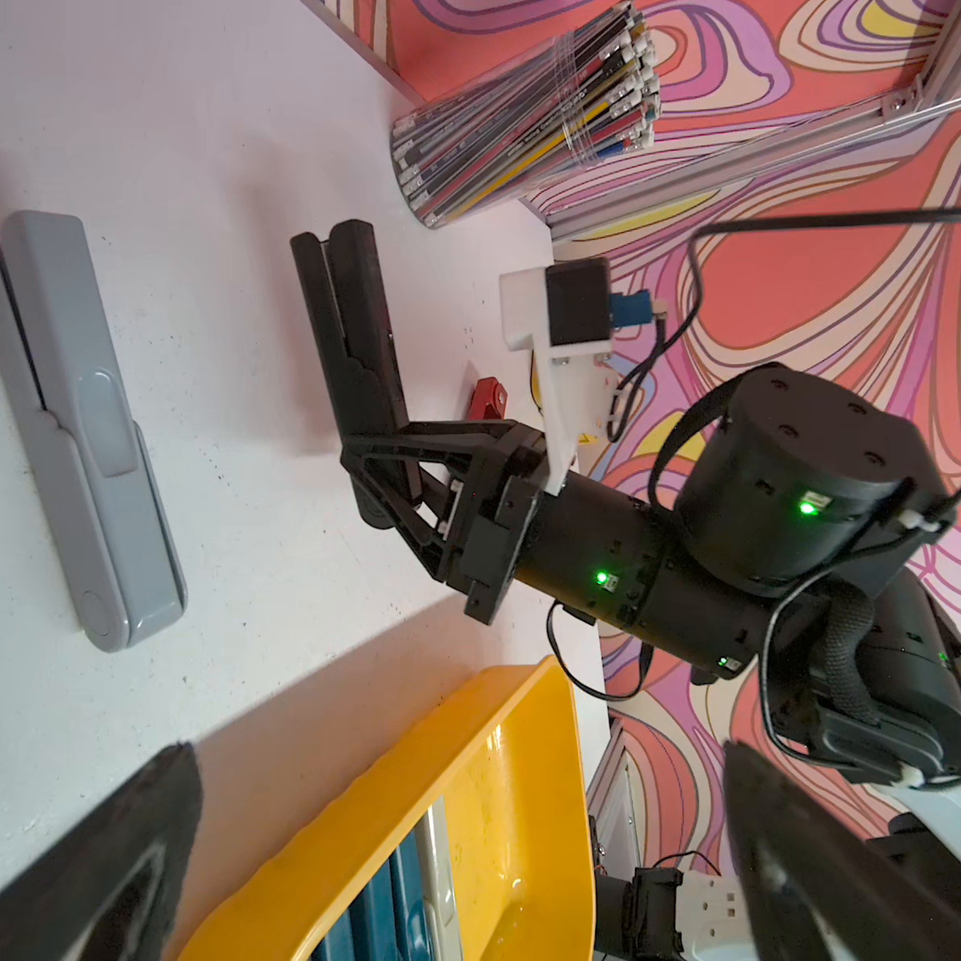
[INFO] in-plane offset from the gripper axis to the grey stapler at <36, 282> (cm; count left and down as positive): 13.3, -6.1
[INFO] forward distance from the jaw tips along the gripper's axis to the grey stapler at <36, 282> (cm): 11.7
